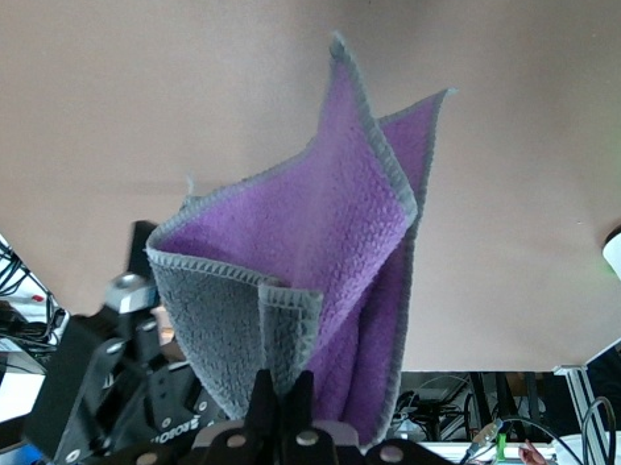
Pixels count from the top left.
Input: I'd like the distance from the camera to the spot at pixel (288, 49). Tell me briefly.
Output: 503 millimetres, roughly.
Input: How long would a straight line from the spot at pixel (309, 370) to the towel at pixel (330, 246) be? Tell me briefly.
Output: About 38 millimetres.
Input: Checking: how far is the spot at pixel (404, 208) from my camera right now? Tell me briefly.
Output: Roughly 156 millimetres.
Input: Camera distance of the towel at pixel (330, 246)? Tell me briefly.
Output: It's 161 millimetres away.
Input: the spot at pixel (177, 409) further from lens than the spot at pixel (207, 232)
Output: Yes.
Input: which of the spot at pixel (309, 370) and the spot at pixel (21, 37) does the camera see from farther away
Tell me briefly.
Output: It would be the spot at pixel (21, 37).
